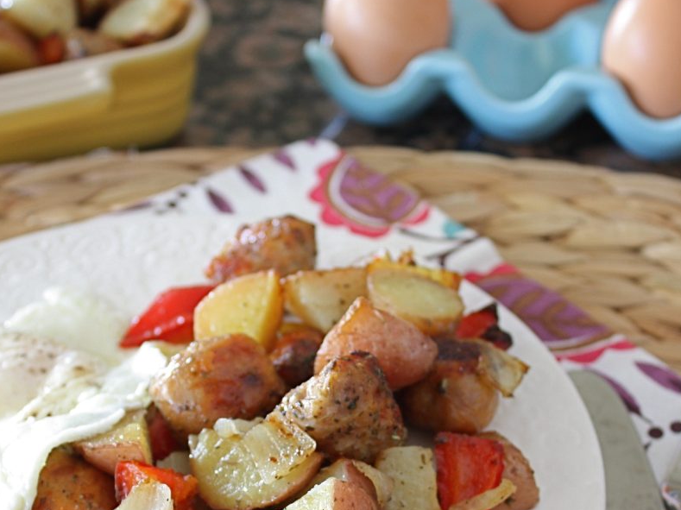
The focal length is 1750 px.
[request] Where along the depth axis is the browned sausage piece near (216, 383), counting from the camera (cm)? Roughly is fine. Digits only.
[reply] 49
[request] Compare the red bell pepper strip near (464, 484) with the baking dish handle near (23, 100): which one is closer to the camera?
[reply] red bell pepper strip
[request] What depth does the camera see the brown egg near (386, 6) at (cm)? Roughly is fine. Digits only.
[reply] 72
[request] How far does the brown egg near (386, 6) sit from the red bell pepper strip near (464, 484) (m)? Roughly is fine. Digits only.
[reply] 0.29
